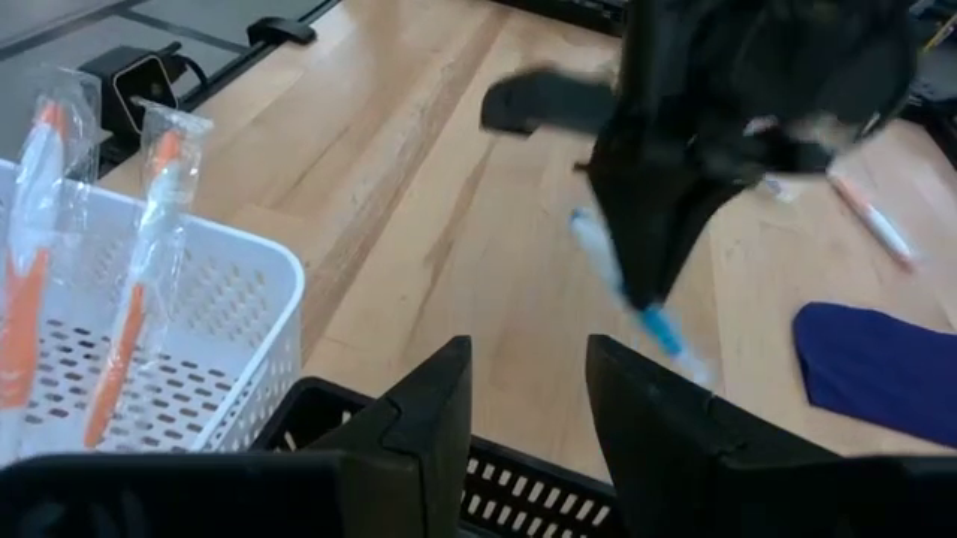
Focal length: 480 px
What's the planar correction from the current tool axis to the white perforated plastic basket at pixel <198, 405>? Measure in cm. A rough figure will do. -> left: 14; down: 8
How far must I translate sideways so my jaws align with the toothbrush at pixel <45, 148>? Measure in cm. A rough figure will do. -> left: 18
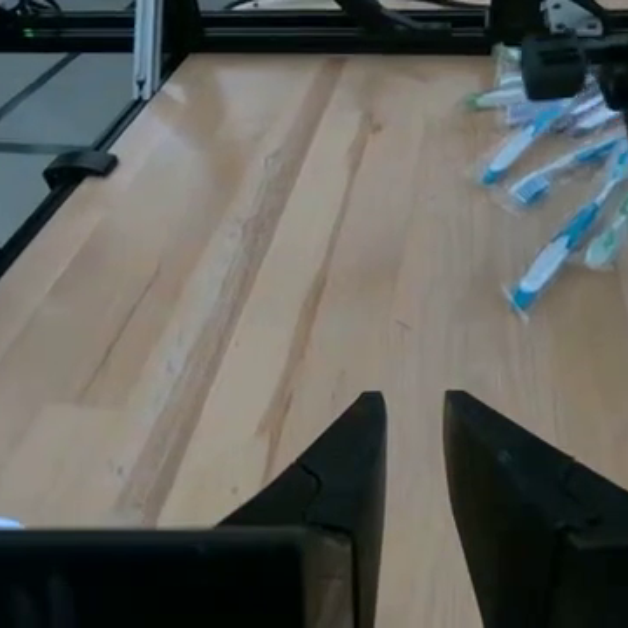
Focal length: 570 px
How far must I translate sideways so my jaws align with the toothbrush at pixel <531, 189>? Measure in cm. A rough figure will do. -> right: 12
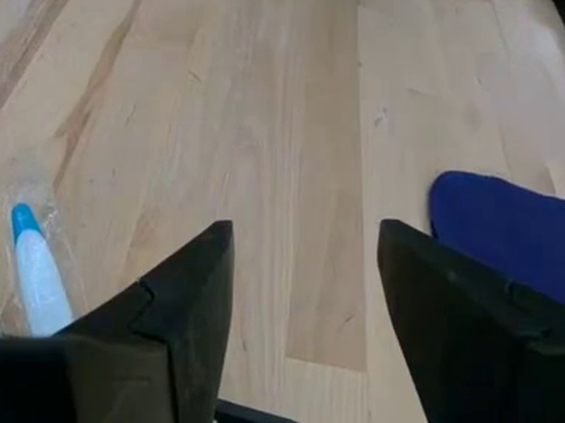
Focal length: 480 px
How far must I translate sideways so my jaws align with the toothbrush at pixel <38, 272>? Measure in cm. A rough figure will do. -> left: 9
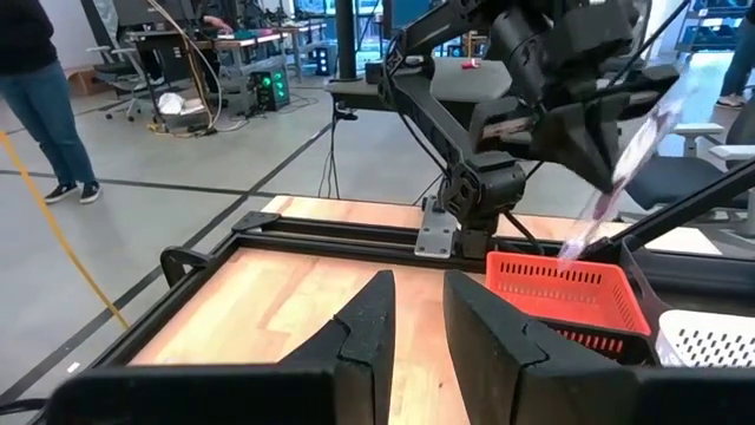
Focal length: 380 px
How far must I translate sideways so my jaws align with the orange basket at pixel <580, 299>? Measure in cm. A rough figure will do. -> right: 23
